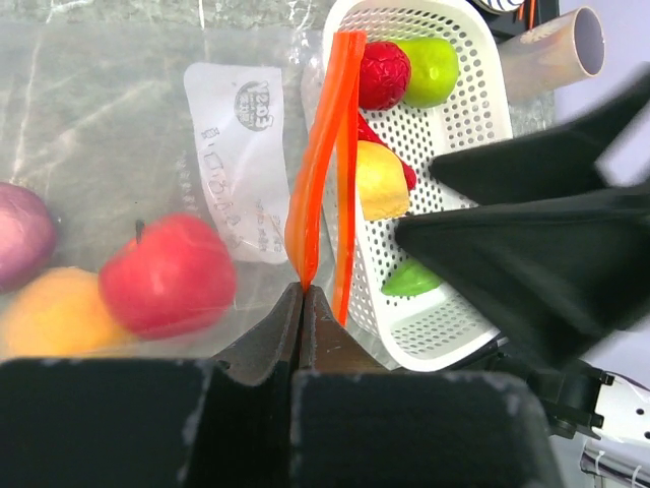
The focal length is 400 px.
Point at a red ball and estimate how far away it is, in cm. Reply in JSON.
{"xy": [384, 75], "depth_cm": 37.5}
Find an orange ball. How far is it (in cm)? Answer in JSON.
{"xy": [59, 317], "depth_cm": 23.4}
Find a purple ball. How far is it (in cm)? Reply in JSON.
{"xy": [27, 233], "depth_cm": 25.6}
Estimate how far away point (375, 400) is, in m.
0.031
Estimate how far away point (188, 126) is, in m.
0.339
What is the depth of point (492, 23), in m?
0.560
